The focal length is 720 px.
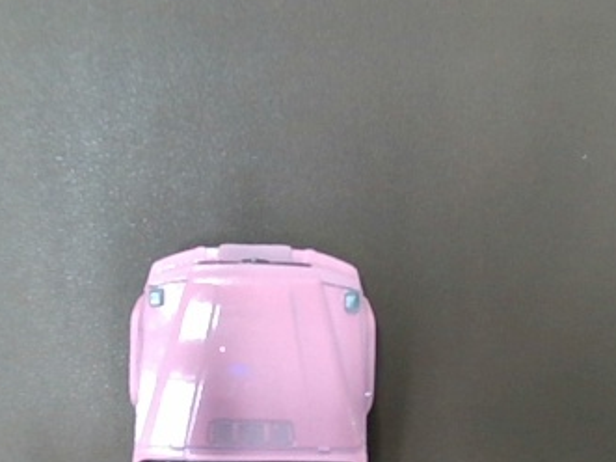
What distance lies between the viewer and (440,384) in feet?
0.555

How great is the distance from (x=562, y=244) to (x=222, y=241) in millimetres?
81

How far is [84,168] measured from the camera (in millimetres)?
168

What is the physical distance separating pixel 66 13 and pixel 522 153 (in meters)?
0.111

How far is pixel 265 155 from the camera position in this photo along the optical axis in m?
0.170

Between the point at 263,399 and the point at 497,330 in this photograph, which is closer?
the point at 263,399

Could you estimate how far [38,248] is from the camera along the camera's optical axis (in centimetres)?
16.6

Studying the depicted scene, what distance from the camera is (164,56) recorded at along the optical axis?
0.171 metres

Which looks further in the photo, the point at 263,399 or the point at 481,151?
the point at 481,151

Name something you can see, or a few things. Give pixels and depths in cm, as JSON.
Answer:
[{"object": "pink jeep toy", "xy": [254, 392], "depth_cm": 13.8}]

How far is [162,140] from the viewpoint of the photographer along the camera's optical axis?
0.556ft

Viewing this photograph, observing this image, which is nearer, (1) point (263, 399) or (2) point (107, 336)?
(1) point (263, 399)

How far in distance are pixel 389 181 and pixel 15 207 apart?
0.087 m

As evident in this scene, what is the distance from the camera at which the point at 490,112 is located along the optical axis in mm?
174

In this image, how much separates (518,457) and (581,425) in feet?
0.056

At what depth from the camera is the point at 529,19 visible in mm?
176

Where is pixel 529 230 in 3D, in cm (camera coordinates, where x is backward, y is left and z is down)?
(-17.3, -5.2, 0.0)

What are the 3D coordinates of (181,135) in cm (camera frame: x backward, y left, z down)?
(-17.0, 2.9, -2.2)
